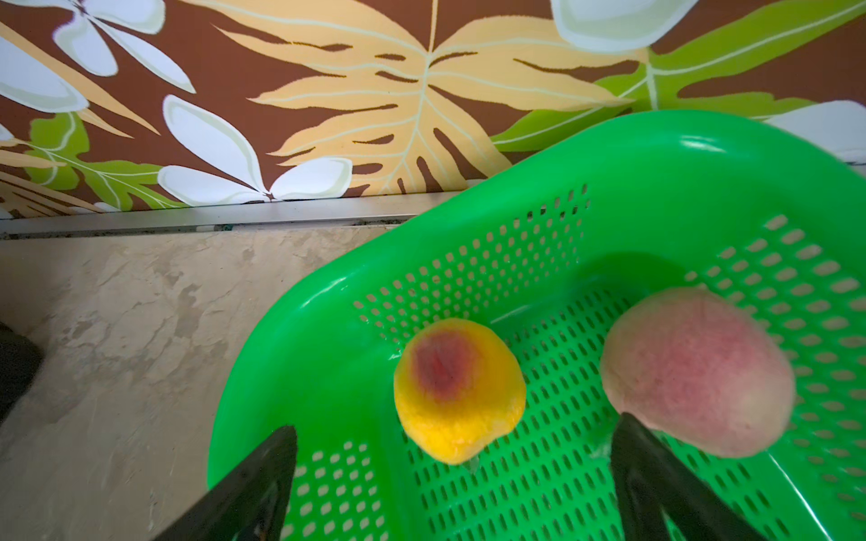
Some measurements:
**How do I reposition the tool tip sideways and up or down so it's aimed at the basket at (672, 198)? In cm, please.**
right by 12.1, then up by 4.9

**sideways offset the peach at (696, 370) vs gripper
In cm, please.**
right by 10.7

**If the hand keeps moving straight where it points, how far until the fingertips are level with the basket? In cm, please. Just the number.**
9.1

